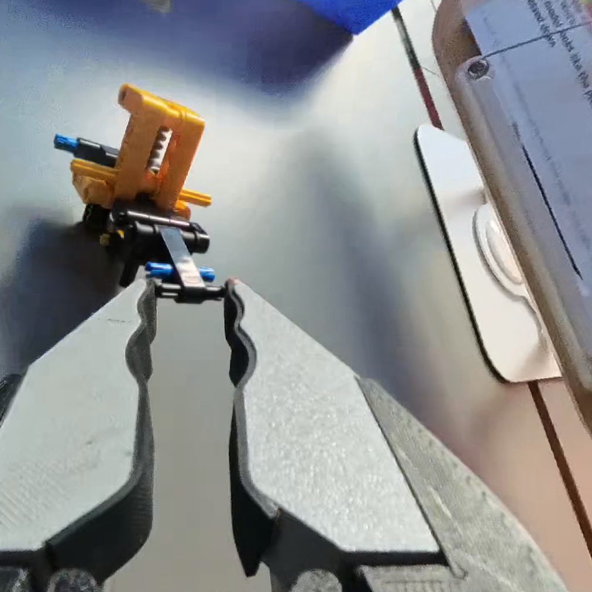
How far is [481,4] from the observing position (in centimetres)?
34.8

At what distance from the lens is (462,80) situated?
338mm

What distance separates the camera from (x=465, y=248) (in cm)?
42.2

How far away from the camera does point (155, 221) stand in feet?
0.505

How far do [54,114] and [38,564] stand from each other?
0.608 ft

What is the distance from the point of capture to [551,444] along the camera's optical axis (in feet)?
1.351

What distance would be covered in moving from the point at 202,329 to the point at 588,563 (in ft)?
1.169

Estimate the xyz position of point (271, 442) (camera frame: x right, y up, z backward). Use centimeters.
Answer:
(-0.5, -2.5, -8.0)

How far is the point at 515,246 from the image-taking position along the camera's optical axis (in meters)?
0.333

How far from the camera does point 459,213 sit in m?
0.438

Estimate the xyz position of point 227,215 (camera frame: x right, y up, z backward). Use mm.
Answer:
(-38, 39, -240)

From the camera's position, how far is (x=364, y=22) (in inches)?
16.16

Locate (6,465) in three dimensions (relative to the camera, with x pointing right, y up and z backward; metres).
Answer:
(-0.046, -0.027, -0.065)

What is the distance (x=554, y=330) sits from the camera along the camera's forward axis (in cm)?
32.4
